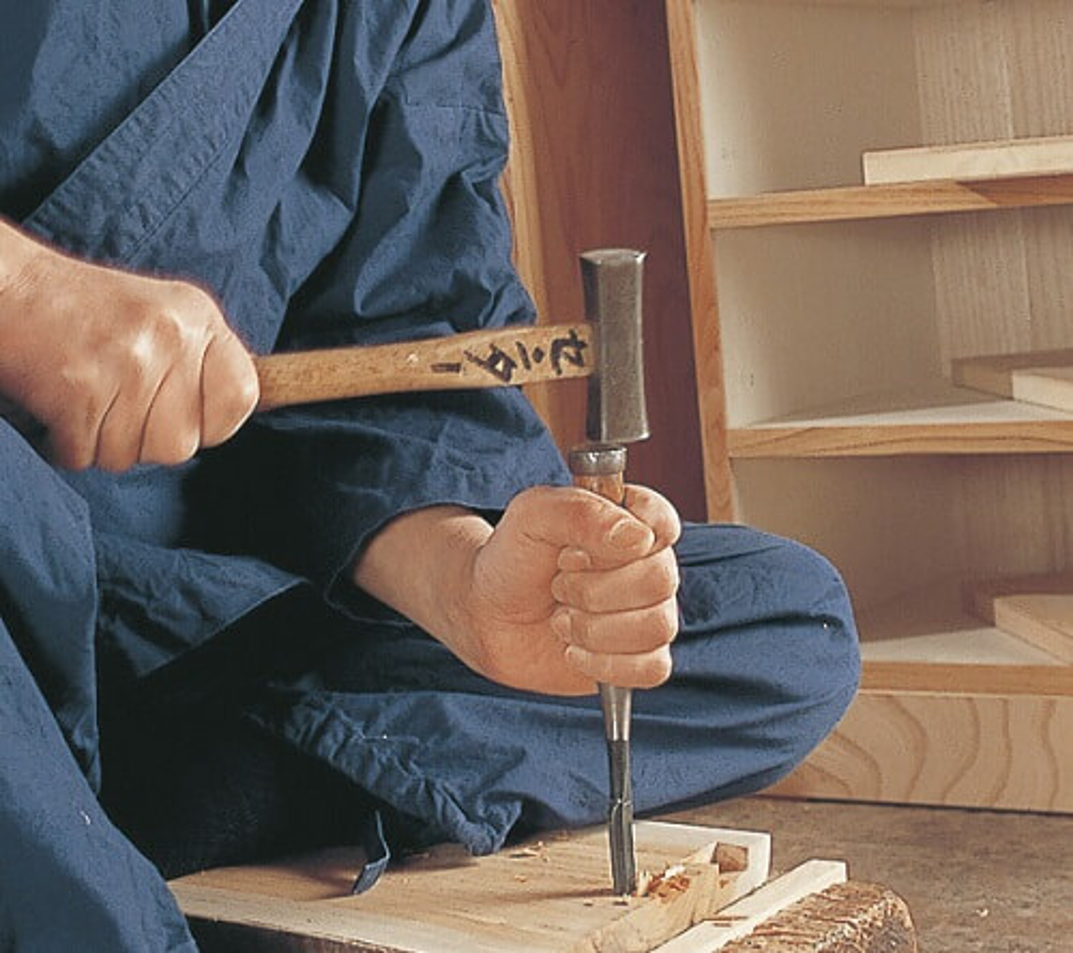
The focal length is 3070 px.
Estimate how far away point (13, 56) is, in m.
1.344
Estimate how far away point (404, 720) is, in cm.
138.2
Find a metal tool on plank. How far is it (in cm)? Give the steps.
Position in the image: (608, 481)
Endpoints: (614, 250), (621, 893)
Size in pixels = √((621 − 614)² + (893 − 250)²) = 643 px
Actual size ≈ 26.4 cm
Depth = focal length × actual size ÷ size in pixels = 3070 × 26.4 ÷ 643 = 126.0 cm
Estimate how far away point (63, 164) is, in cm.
135.9
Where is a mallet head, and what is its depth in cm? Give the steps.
Position in the image: (616, 346)
Endpoints: (612, 250), (619, 443)
Size in pixels = √((619 − 612)² + (443 − 250)²) = 193 px
Actual size ≈ 7.9 cm
Depth = focal length × actual size ÷ size in pixels = 3070 × 7.9 ÷ 193 = 125.7 cm
